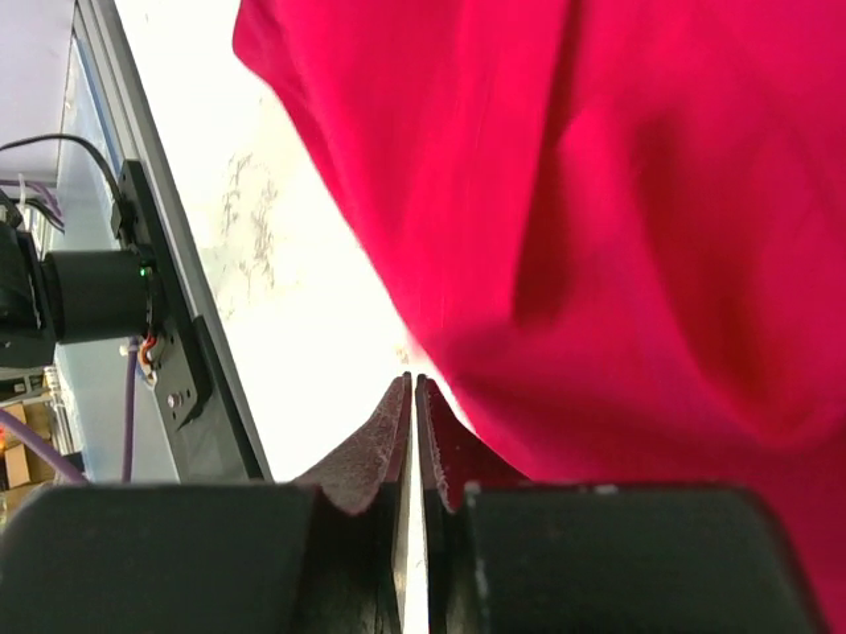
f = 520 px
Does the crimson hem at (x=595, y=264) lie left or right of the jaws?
Right
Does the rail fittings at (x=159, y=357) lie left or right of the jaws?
Left
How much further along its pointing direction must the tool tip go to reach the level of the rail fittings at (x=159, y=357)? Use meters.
~0.139 m
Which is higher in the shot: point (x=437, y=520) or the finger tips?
The finger tips
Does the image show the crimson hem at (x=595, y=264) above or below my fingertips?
Above
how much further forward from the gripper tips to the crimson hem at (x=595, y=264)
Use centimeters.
~0.9 cm
